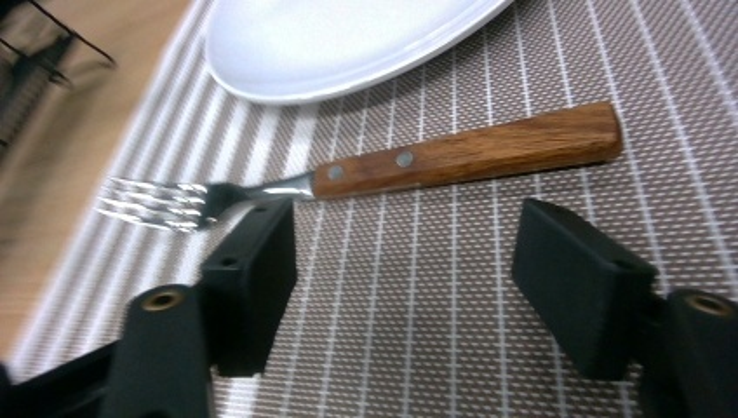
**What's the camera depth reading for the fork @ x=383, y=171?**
Roughly 12.9 centimetres

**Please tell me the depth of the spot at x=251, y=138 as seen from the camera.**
Roughly 18.7 centimetres

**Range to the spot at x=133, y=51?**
Roughly 31.3 centimetres

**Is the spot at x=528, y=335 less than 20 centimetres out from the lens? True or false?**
True

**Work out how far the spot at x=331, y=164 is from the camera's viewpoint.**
Roughly 14.1 centimetres

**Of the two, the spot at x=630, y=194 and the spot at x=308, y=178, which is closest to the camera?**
The spot at x=630, y=194

